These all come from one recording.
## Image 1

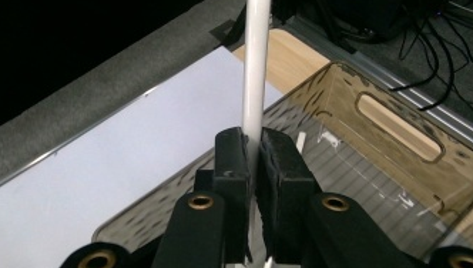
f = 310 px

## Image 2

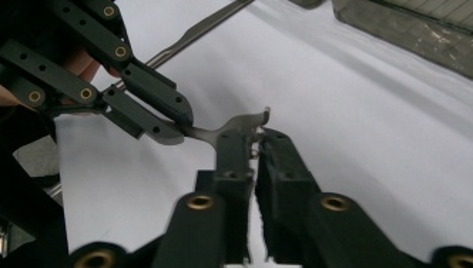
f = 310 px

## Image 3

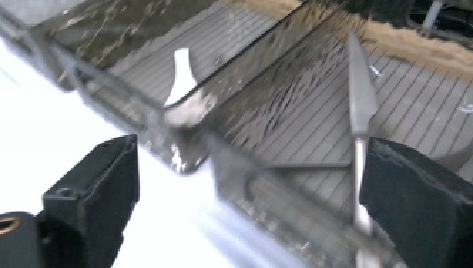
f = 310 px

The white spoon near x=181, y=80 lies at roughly 30 cm from the camera.
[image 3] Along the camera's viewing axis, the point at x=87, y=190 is 6 cm out.
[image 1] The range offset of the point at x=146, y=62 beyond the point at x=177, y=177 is 98 cm.
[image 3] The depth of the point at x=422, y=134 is 26 cm.
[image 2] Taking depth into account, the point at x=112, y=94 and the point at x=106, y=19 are 4 cm apart.
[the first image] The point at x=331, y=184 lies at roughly 31 cm from the camera.
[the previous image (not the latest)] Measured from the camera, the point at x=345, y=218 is 7 cm away.
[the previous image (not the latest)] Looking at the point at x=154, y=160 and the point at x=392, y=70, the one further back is the point at x=154, y=160.
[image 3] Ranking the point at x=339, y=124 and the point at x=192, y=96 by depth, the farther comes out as the point at x=339, y=124.
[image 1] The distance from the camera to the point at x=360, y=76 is 28 cm.
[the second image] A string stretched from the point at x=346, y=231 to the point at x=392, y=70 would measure 17 cm.
